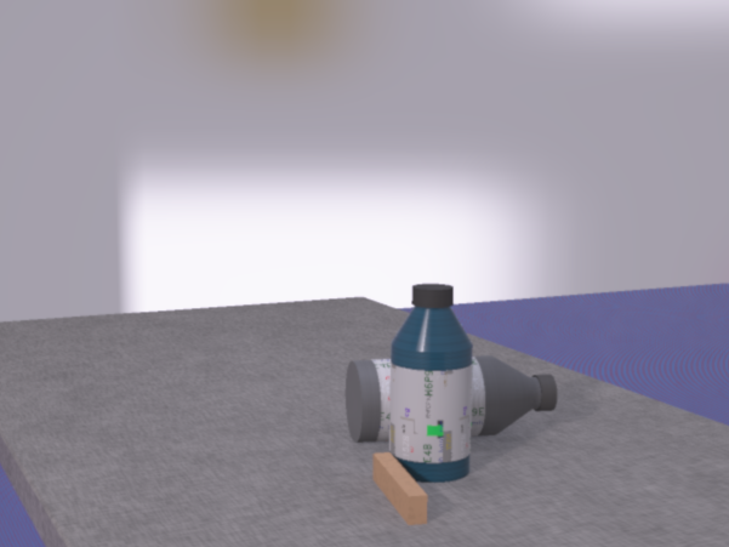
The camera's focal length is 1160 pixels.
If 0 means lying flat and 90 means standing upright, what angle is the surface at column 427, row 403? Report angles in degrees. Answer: 90
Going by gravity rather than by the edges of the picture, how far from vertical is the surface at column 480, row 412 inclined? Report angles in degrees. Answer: 10
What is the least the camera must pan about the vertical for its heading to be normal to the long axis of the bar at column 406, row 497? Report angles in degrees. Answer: 76
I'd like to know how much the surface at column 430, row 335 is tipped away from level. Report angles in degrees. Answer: 58
